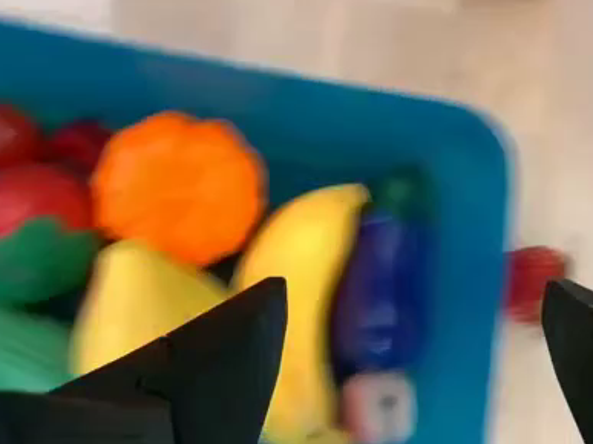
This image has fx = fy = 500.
Input: Estimate depth: the banana at [299, 285]. Measure in inches.
Output: 6.4 inches
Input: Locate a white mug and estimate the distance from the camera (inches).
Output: not in view
Input: Estimate how far from the lens the purple eggplant at [376, 293] is. Measure in inches.
Output: 6.5 inches
